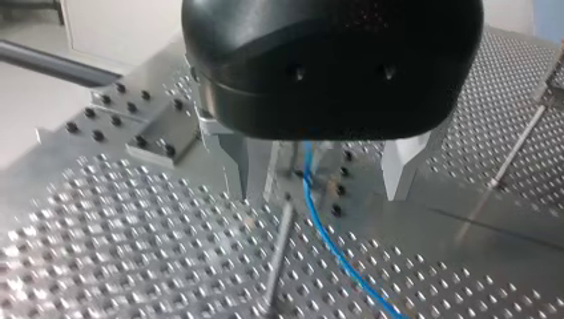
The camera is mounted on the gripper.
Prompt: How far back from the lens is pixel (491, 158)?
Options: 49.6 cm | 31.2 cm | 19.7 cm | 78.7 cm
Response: 49.6 cm

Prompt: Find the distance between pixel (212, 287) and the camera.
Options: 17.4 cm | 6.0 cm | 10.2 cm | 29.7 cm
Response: 29.7 cm

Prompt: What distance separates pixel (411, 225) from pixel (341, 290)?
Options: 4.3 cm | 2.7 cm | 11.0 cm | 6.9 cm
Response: 11.0 cm

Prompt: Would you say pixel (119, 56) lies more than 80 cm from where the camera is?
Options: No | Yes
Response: Yes

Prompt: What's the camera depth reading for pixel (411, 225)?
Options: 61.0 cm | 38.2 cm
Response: 38.2 cm

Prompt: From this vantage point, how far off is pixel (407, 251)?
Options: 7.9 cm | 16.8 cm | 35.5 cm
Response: 35.5 cm

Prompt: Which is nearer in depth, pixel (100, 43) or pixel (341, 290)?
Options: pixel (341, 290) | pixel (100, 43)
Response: pixel (341, 290)

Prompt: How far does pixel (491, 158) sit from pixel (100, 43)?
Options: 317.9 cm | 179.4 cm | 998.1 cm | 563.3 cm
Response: 179.4 cm

